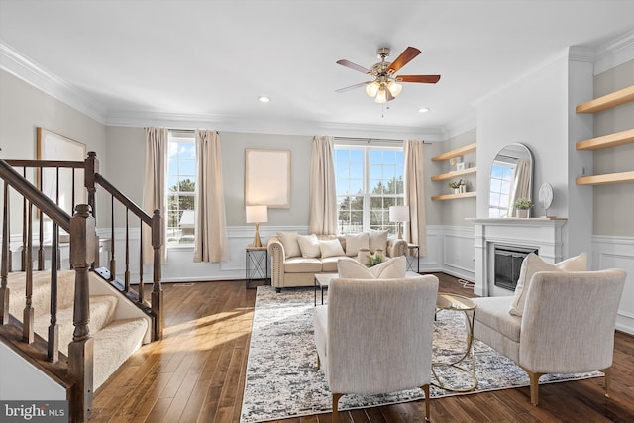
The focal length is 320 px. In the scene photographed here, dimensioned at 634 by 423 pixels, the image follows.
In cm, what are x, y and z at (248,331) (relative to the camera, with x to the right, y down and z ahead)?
(-70, 123, 330)

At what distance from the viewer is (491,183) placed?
4.49 m

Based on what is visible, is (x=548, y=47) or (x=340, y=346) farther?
(x=548, y=47)

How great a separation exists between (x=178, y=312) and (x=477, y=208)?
4.40 m

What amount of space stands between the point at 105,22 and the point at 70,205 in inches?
103

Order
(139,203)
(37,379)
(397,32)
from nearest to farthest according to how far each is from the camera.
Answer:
(37,379)
(397,32)
(139,203)

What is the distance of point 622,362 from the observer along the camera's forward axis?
2568 mm

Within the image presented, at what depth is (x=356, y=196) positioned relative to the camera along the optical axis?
6309 mm

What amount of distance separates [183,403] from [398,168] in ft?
18.0

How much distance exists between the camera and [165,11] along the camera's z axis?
2713mm

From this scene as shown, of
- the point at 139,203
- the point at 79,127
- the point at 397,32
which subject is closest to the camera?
the point at 397,32

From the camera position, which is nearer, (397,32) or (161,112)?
(397,32)

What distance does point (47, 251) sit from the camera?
335cm

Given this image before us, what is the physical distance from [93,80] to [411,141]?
5174mm

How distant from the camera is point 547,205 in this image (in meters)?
3.61

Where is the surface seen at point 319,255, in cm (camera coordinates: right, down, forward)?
(4, 72, 536)

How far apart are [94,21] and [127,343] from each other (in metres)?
2.79

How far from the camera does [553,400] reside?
2049 millimetres

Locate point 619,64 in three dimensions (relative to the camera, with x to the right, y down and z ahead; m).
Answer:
(3.05, -1.48, 3.25)

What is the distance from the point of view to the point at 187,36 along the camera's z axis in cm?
309

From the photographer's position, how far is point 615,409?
1.95 metres

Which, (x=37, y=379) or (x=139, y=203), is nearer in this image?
(x=37, y=379)

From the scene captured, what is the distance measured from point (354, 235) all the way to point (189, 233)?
2907mm
